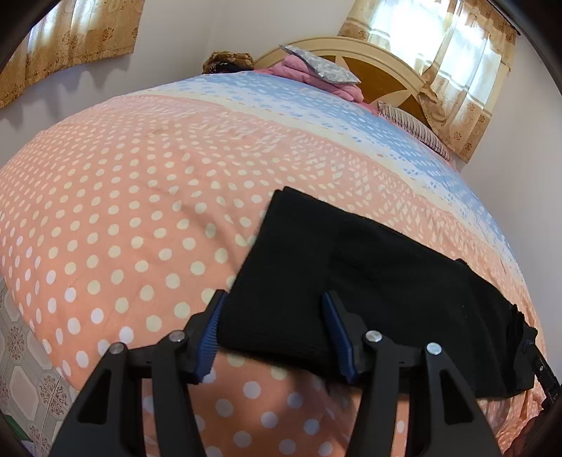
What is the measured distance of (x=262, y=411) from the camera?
8.7 cm

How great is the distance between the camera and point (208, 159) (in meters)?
0.20

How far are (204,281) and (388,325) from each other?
0.408ft

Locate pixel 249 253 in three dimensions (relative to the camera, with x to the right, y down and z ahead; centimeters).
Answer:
(-1.5, 0.8, 12.8)

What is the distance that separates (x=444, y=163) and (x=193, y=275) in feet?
4.79

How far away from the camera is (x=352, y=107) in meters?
0.89

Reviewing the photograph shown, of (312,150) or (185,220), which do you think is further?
(312,150)

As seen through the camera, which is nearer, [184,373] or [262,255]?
[184,373]

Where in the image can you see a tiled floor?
[21, 369]

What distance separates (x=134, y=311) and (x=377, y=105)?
184.3 cm

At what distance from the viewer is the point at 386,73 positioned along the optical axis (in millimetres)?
1113

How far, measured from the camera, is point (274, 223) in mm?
145

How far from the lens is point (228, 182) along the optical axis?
0.19 metres

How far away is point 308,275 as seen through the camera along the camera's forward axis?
0.13 meters

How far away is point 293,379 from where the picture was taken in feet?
0.33

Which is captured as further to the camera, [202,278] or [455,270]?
[455,270]

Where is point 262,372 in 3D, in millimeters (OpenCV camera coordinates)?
(-6, 71, 101)

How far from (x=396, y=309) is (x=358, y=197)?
154mm
